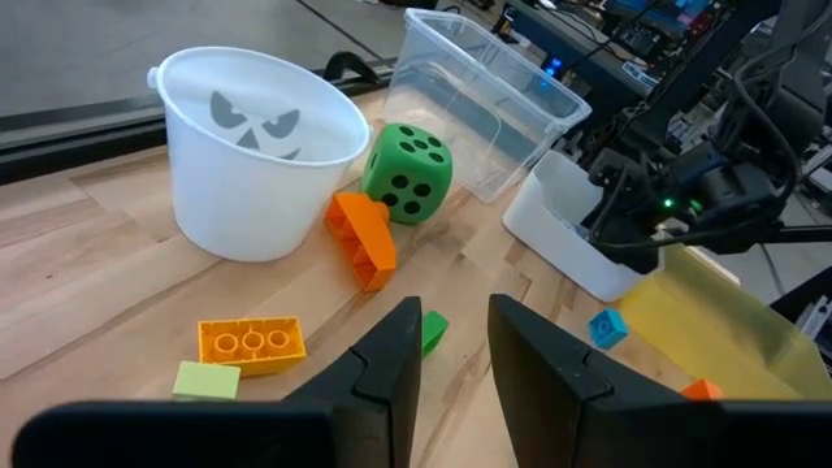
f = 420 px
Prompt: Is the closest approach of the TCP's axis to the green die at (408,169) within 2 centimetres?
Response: no

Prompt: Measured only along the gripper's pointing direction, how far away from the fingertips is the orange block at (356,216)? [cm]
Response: about 27.8 centimetres

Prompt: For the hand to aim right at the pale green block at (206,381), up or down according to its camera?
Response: down

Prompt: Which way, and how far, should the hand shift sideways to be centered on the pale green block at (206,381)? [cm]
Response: 13.1 centimetres to the left

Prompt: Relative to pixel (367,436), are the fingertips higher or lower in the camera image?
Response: higher

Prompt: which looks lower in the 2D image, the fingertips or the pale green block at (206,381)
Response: the pale green block at (206,381)

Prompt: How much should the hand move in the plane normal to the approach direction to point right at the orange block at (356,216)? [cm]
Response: 6.9 centimetres to the left, 6.0 centimetres down

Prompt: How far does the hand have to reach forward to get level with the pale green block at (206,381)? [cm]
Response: about 9.7 centimetres

